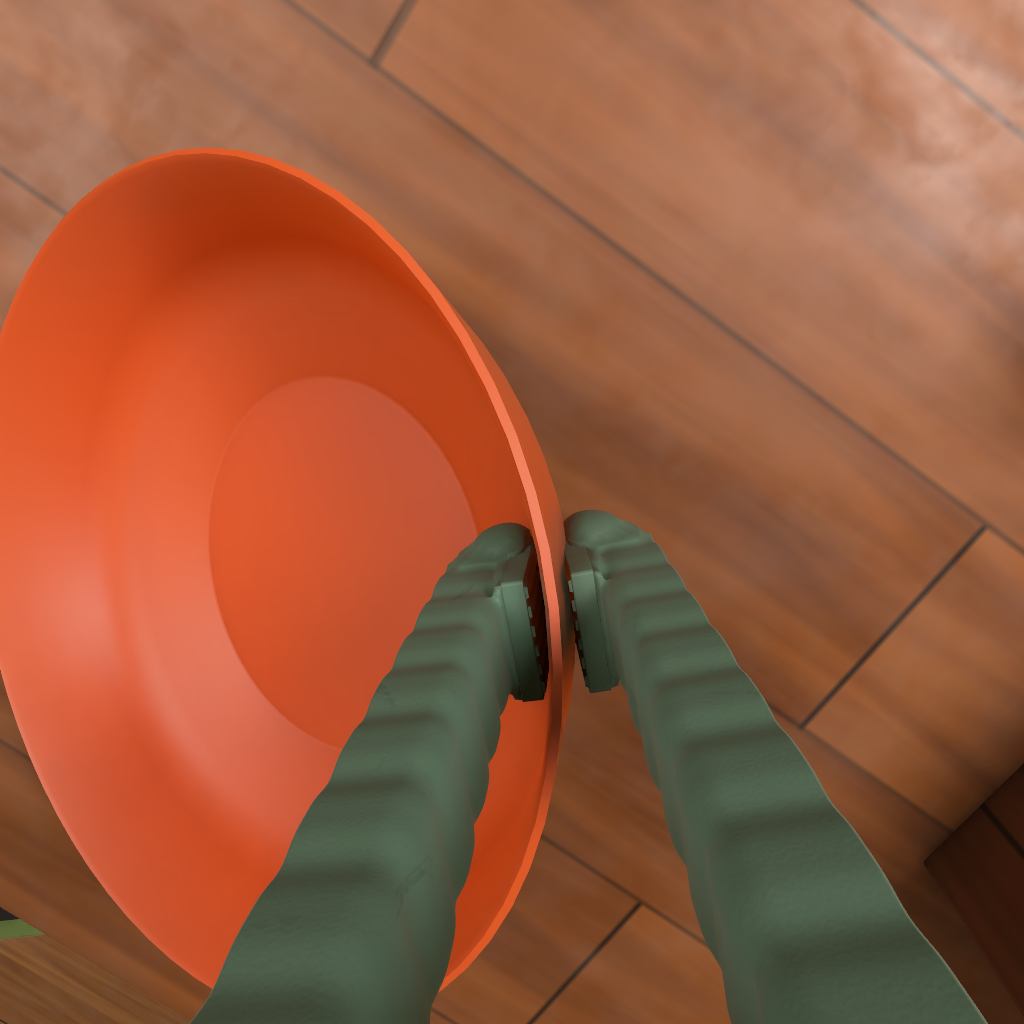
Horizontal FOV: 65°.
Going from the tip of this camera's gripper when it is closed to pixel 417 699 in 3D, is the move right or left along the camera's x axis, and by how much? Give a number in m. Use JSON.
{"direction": "left", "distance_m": 0.030}

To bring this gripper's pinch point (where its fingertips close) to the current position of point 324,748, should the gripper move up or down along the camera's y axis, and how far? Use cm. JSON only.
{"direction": "down", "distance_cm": 7.4}

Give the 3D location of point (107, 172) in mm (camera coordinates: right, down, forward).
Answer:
(-165, -139, 328)

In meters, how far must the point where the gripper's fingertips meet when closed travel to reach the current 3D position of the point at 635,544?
0.031

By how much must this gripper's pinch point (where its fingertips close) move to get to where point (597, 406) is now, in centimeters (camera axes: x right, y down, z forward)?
(2.3, -6.7, 10.7)

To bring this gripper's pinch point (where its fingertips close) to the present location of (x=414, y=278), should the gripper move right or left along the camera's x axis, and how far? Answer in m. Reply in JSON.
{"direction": "left", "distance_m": 0.037}

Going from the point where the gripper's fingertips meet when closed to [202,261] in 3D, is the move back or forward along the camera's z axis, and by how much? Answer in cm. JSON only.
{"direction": "forward", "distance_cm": 5.9}

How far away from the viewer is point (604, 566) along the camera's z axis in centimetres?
20.2

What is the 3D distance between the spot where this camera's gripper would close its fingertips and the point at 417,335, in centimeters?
9.5

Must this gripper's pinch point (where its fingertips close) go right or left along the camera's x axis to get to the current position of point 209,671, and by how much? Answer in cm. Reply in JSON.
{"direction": "left", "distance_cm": 14.7}

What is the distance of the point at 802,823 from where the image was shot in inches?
3.78

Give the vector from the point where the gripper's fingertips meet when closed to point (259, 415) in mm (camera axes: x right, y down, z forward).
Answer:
(-116, -62, 94)

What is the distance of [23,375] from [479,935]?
0.270m

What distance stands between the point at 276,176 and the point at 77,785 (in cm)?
26.2

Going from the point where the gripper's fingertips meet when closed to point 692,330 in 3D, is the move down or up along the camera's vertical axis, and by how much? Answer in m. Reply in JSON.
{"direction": "up", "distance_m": 0.097}

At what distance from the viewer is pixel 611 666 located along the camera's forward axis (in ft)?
0.652

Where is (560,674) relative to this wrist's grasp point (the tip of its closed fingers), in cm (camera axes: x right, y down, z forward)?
(-0.1, 1.5, -4.5)

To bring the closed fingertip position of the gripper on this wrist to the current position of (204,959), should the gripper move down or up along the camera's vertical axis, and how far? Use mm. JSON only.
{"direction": "down", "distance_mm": 139}

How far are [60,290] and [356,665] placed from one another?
0.178m

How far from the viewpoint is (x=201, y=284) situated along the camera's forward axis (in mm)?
302
